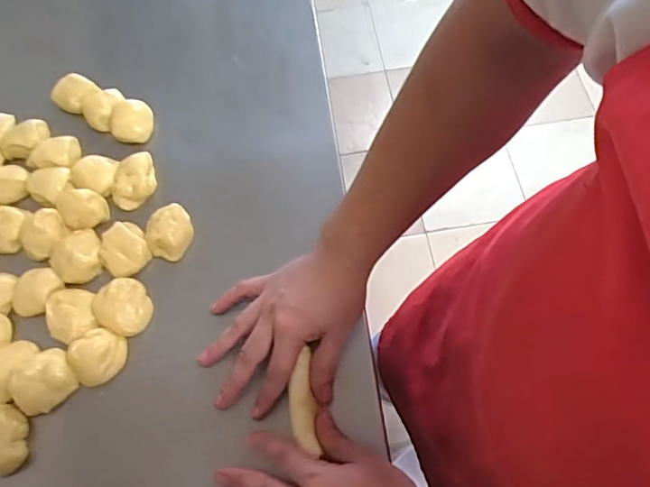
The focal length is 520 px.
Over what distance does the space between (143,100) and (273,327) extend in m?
0.342

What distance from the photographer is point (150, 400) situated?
496 millimetres

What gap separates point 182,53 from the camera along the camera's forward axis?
68.4 centimetres

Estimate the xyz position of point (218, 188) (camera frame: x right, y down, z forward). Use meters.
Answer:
(-0.119, -0.061, 0.579)

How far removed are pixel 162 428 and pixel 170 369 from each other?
5.5 centimetres

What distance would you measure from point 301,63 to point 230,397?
0.418 meters

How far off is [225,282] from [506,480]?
0.308 m

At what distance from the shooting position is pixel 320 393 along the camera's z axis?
46.4 cm

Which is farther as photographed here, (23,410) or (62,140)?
(62,140)

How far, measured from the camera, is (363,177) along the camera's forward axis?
0.430 metres

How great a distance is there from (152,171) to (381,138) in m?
0.289

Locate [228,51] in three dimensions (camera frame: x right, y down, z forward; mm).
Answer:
(-125, -249, 674)

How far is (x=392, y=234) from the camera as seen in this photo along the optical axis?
1.427 feet

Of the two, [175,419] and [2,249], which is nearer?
[175,419]

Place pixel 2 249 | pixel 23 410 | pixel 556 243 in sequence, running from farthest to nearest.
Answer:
pixel 2 249 → pixel 23 410 → pixel 556 243

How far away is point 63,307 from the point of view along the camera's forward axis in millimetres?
506

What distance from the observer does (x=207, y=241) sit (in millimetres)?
556

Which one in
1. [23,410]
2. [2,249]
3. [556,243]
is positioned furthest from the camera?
[2,249]

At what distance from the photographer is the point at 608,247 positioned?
25.7 centimetres

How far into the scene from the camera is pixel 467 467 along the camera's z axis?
16.87 inches

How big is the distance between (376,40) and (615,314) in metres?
1.900

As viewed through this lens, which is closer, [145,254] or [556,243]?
[556,243]

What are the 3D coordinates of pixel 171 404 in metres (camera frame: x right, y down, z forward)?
(-0.146, 0.153, 0.493)
